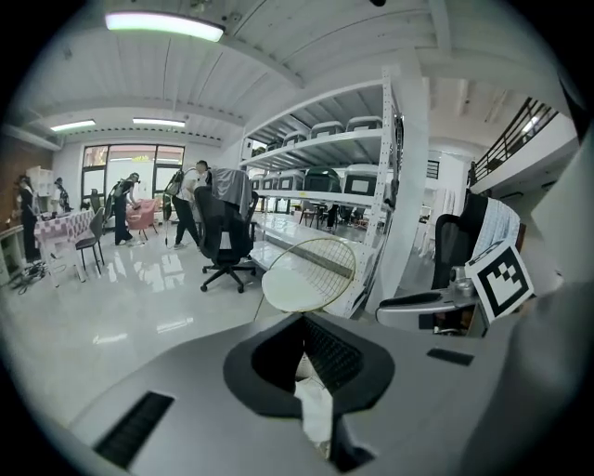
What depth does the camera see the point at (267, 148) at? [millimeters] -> 1507 mm or so.
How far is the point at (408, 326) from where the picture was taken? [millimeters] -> Its depth is about 128 mm.
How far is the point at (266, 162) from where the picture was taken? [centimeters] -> Maybe 160.9 cm.
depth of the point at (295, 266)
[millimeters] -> It's roughly 1675 mm from the lens.
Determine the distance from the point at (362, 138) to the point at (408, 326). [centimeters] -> Best guess: 96.9 cm.
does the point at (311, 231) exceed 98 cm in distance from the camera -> yes
